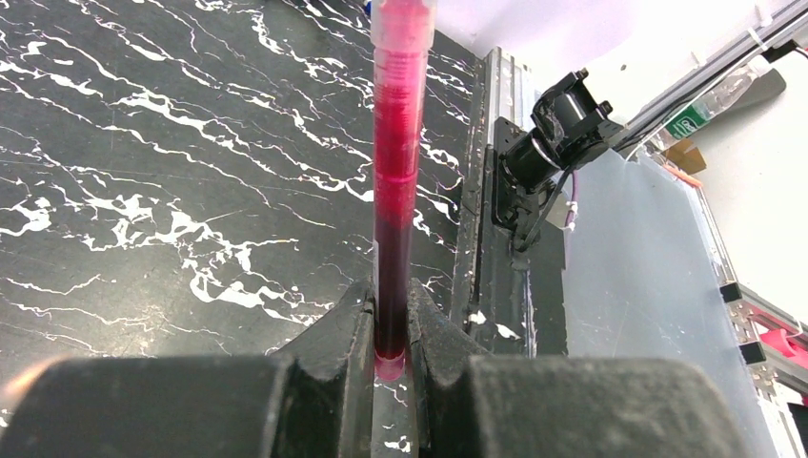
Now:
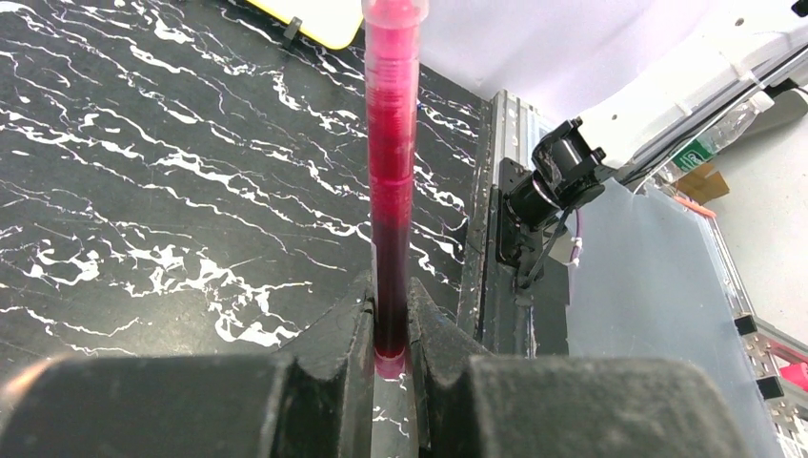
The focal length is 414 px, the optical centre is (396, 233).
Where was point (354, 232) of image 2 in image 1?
[344, 187]
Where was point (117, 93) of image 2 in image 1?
[68, 20]
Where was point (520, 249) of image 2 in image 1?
[517, 211]
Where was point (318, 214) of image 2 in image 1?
[304, 166]
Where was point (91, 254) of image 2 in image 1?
[41, 201]
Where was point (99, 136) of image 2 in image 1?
[47, 68]
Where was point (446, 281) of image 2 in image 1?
[441, 242]
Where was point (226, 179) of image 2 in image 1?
[200, 125]
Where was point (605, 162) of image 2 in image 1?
[611, 117]
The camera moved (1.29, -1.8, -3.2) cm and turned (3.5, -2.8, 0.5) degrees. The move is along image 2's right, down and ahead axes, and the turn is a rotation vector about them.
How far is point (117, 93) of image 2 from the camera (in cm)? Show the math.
Match in image 1: (68, 20)
Lens distortion: small
With the camera's turn undone = (68, 20) rotated by (-3.5, 2.8, -0.5) degrees = (107, 60)
Shift in y = 60 - 93 = -33 px
Pixels from centre = 60 - 233 = -173 px
Depth = (focal length * move down - pixels from centre * move ahead) / shift = (414 * (-1.8) - (-173) * (-3.2)) / (-33) = (-745.2 - 553.6) / (-33) = -1298.8 / (-33) = 39.4 cm
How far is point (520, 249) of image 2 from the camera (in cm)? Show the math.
Match in image 1: (517, 211)
Lens distortion: small
With the camera's turn undone = (517, 211) rotated by (-3.5, 2.8, -0.5) degrees = (539, 235)
Shift in x = 539 - 520 = 19 px
Pixels from centre = 539 - 396 = 143 px
Depth = (focal length * move right - pixels from centre * move ahead) / shift = (414 * 1.29 - 143 * (-3.2)) / 19 = (534.06 - (-457.6)) / 19 = 991.66 / 19 = 52.2 cm
